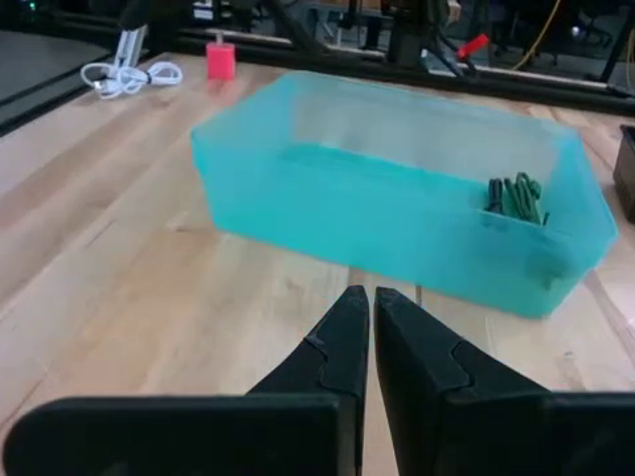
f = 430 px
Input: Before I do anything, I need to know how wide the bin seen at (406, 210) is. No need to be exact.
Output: About 25 cm across.
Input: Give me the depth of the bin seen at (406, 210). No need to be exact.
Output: The depth is 24 cm.
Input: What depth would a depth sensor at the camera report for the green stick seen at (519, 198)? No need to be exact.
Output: The depth is 35 cm.
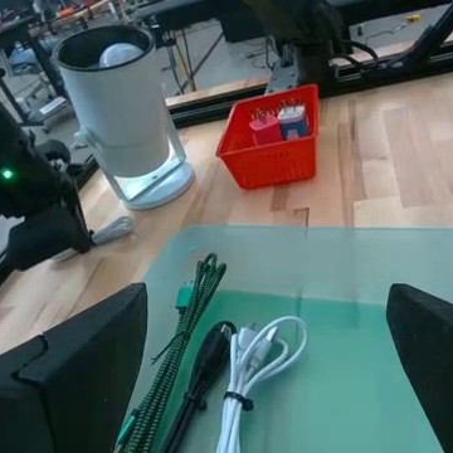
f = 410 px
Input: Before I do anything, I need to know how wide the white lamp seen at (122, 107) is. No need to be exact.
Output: About 10 cm across.
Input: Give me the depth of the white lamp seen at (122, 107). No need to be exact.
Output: The depth is 43 cm.
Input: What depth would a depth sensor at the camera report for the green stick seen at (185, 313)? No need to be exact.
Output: The depth is 31 cm.
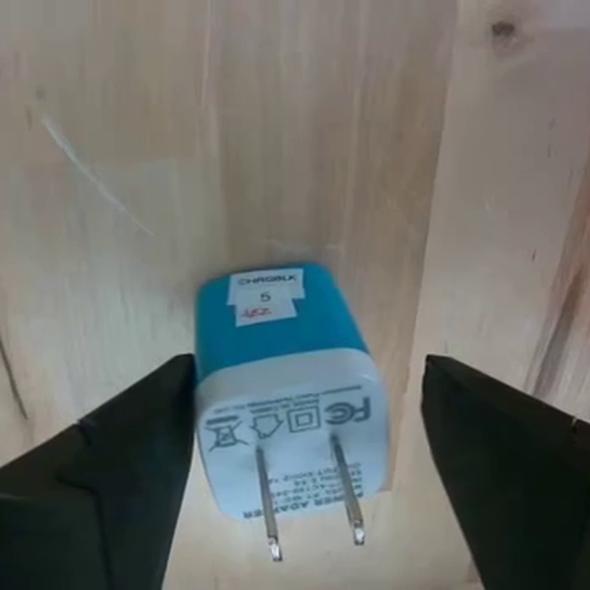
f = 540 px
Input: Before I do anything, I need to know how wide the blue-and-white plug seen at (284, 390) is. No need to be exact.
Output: About 3 cm across.
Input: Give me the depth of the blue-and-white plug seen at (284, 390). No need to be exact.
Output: The depth is 9 cm.
